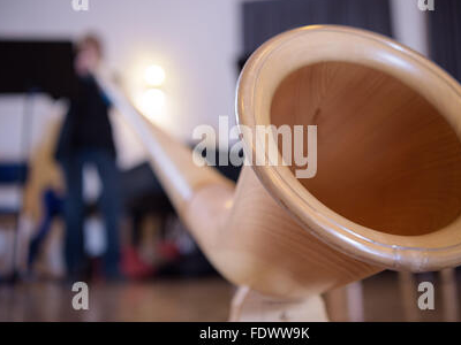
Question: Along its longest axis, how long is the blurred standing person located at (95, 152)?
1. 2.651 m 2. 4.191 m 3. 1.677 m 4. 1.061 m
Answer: 3

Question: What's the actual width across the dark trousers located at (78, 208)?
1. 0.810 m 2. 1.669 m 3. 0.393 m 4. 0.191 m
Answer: 3

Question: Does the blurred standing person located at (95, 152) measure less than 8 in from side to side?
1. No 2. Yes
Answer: 1

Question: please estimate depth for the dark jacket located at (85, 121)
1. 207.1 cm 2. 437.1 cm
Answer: 2

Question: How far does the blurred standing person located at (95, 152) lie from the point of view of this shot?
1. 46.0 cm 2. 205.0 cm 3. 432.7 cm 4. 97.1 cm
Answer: 3

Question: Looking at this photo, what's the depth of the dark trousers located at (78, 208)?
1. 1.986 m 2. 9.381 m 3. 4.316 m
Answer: 3

